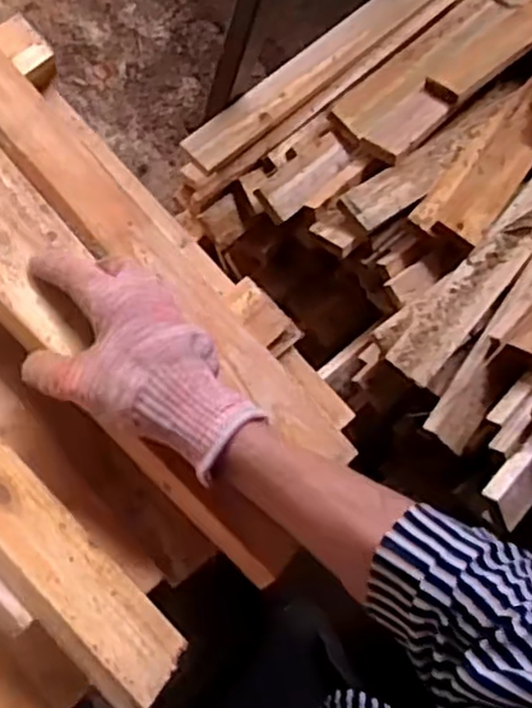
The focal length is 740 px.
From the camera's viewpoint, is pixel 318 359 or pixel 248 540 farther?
pixel 318 359

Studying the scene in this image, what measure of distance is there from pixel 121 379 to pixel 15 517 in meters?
0.098

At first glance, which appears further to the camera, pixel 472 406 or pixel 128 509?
pixel 472 406

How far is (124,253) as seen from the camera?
1.745ft

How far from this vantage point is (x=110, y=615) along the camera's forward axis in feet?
1.351

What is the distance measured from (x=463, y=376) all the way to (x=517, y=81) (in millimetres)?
495

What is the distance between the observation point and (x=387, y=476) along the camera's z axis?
1018mm

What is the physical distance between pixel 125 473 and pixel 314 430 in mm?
134

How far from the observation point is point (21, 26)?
605 millimetres

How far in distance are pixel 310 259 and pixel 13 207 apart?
0.551 meters

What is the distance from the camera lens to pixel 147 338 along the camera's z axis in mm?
415

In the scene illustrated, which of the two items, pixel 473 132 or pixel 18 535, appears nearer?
pixel 18 535

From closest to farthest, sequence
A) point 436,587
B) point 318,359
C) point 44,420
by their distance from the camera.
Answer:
point 436,587 → point 44,420 → point 318,359

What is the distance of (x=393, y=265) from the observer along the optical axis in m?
0.904

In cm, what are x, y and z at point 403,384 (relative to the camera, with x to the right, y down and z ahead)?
(15.2, 3.4, 86.4)

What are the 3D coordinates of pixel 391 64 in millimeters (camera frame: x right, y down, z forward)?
(164, -388, 1009)

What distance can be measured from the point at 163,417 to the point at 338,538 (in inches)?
4.38

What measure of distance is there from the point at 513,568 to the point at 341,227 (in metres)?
0.577

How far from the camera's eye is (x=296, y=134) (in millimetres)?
963

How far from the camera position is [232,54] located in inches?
32.84

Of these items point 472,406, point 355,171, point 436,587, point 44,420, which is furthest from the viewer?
point 355,171

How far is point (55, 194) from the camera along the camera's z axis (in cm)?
53.3

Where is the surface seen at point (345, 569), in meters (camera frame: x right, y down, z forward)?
(0.040, 0.113, 0.404)
